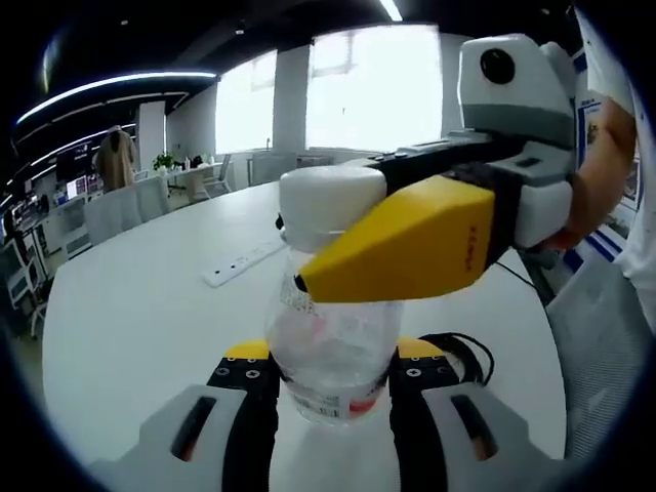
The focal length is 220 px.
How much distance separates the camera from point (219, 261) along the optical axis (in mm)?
393

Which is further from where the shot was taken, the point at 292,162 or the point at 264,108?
the point at 264,108

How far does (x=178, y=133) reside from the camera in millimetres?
4350

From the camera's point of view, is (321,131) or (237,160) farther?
(237,160)

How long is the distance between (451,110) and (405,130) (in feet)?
2.01

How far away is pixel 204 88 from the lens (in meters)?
3.38

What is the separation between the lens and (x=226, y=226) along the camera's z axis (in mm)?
564

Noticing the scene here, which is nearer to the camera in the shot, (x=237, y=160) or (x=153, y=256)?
(x=153, y=256)

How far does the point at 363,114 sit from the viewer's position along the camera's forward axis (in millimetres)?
2282

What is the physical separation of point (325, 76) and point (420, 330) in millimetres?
3108

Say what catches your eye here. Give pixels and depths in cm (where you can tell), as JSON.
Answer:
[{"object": "clear plastic bottle", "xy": [330, 343]}, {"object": "white table", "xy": [133, 328]}, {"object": "power strip", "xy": [241, 265], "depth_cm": 38.5}]

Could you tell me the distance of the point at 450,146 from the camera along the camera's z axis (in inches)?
3.50

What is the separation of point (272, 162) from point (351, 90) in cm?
139.6

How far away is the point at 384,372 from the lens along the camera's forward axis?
0.272 ft

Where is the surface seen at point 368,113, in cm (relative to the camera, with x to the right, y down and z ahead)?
(41.9, -158.3, 225.0)

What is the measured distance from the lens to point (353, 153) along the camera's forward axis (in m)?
2.53

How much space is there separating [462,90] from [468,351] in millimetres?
271

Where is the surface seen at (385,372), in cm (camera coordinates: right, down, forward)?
(2.4, 5.9, 8.5)
